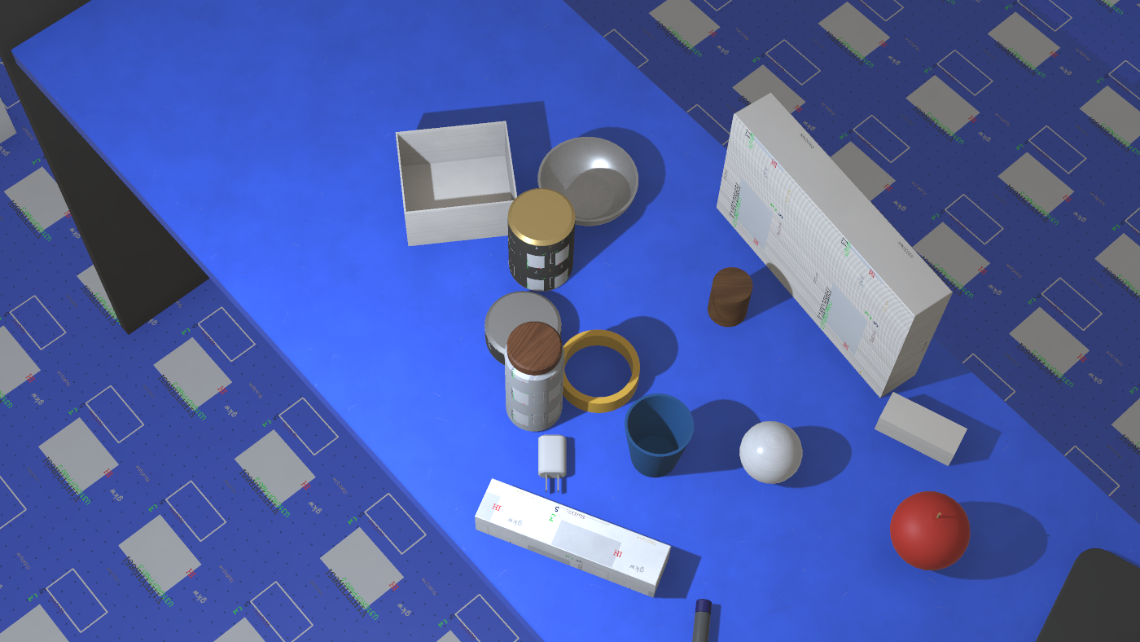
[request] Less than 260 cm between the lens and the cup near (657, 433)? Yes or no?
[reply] yes
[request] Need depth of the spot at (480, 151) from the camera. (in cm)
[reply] 201 cm
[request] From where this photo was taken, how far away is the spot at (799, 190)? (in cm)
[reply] 179 cm
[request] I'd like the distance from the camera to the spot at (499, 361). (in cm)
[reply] 189 cm
